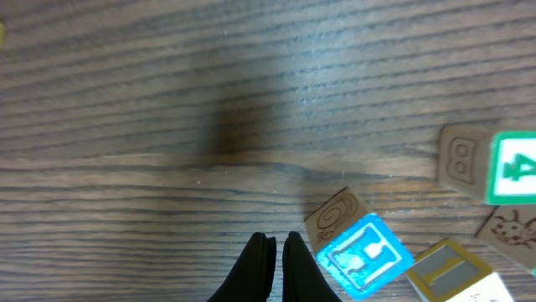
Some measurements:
The range from the camera to the green-framed picture cube near x=487, y=156 is 0.105 metres.
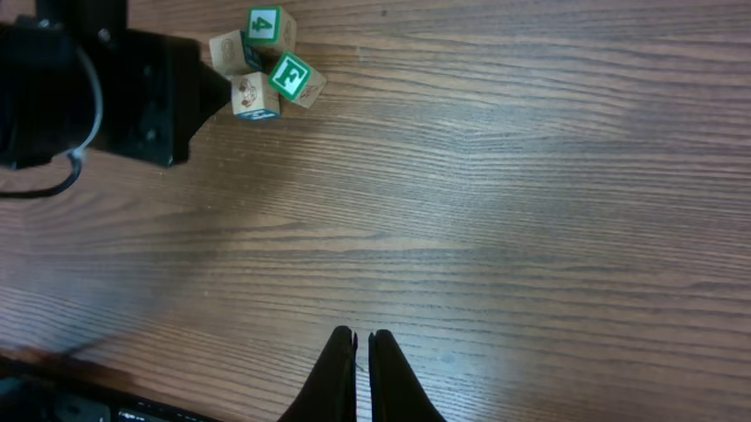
The range from the camera to the green-framed picture cube near x=296, y=80 is 0.298 metres.
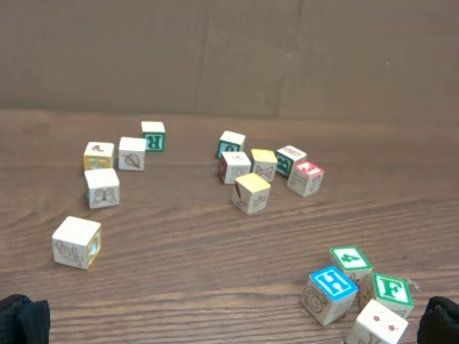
The range from the camera to the green-framed picture cube near x=348, y=257 is 0.337 metres.
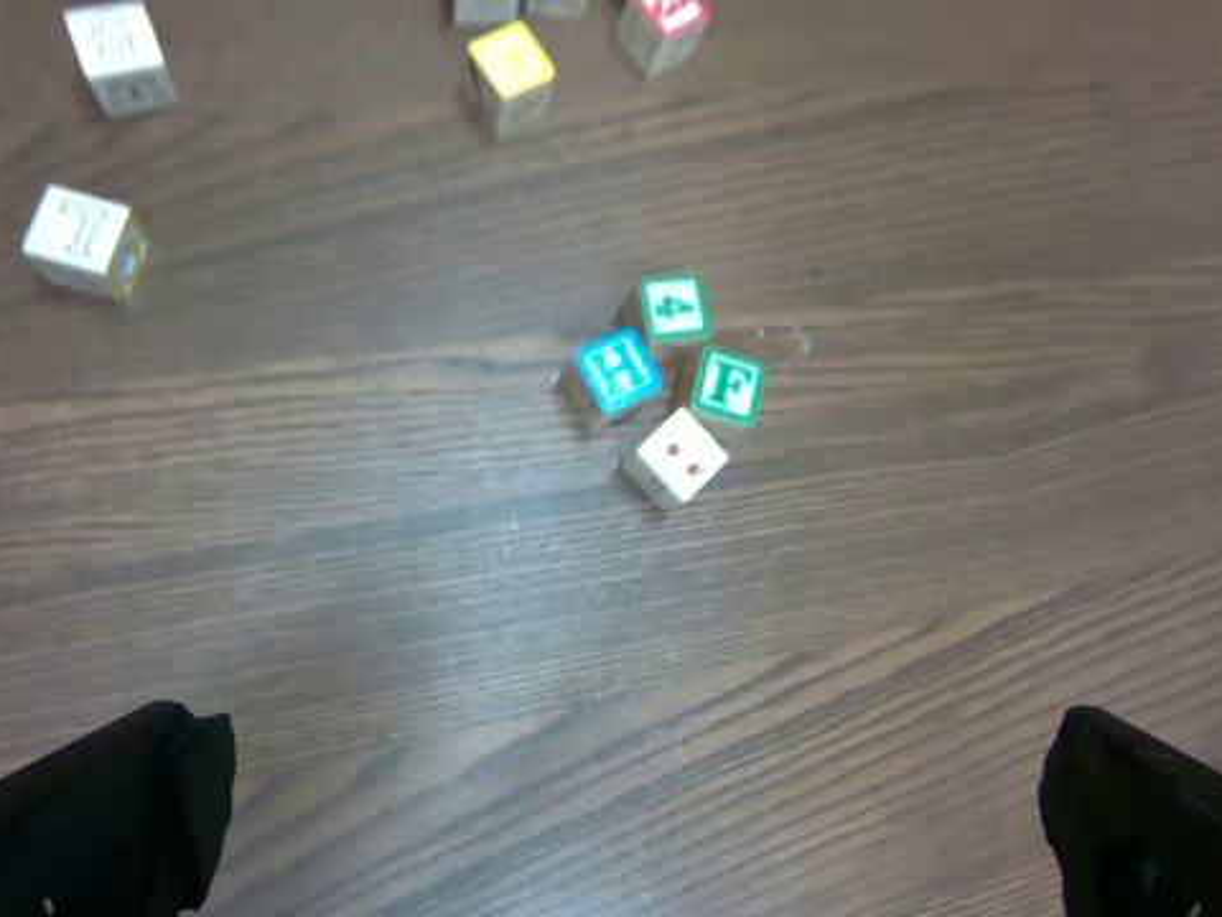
The range from the camera to the blue-faced cube near x=614, y=378 is 0.350 metres.
